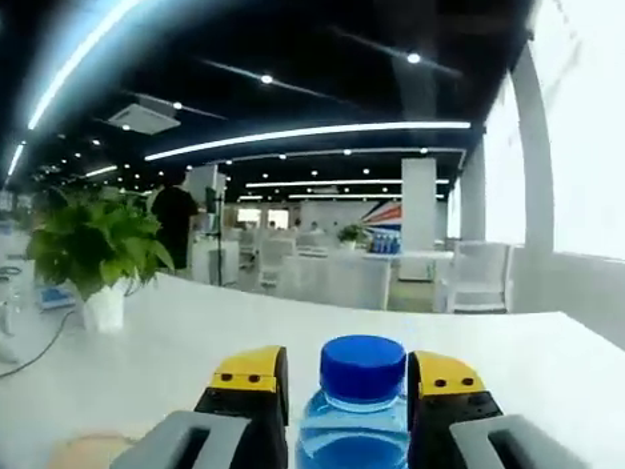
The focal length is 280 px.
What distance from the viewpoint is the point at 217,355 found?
0.53 m

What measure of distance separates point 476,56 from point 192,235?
4318 mm

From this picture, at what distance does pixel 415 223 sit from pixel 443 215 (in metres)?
0.81

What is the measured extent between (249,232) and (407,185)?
2.92 m

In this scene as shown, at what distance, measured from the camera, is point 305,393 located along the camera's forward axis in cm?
40.3

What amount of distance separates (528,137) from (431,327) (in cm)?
216.3

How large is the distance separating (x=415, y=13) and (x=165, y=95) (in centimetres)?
312.7

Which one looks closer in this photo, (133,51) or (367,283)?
(367,283)

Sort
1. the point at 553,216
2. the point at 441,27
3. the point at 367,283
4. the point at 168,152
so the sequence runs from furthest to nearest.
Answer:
the point at 168,152
the point at 441,27
the point at 553,216
the point at 367,283

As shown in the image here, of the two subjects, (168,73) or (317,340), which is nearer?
(317,340)

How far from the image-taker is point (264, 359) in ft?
0.31

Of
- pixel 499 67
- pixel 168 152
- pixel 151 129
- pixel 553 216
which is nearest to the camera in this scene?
pixel 553 216

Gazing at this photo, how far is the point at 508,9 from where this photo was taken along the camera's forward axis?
1411 millimetres

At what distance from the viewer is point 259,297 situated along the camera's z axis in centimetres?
106.0

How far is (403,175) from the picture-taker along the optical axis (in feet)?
15.37

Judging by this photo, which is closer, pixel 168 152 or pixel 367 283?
pixel 367 283

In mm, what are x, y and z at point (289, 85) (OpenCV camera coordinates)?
(-315, -1775, 3054)

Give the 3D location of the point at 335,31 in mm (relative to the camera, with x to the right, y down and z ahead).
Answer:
(156, -1908, 2148)

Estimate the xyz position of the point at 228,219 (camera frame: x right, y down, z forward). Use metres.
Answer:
(-1.587, -0.270, 5.148)

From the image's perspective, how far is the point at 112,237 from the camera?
455 millimetres

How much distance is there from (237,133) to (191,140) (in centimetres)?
93.4

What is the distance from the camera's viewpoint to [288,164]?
5169 millimetres

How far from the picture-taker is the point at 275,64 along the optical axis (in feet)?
8.76
